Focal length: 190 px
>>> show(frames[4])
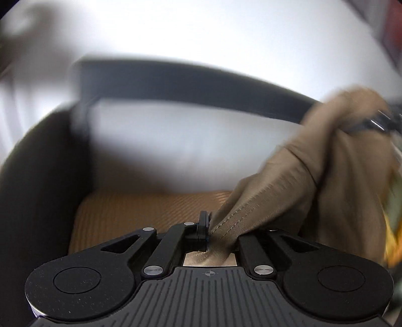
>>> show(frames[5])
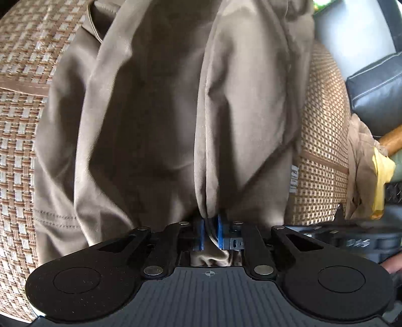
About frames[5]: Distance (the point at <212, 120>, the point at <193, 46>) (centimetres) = 7.1
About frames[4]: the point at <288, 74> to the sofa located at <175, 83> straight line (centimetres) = 43.8
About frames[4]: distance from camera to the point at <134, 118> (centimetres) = 45.8
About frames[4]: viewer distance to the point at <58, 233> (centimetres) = 31.0
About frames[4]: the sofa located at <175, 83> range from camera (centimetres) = 45.1
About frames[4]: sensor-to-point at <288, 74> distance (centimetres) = 58.8
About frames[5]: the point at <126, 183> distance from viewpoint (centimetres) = 11.9
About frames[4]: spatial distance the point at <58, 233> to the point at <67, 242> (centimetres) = 3.7
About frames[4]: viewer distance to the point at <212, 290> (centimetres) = 5.2
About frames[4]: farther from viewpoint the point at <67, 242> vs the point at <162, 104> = point at <162, 104>
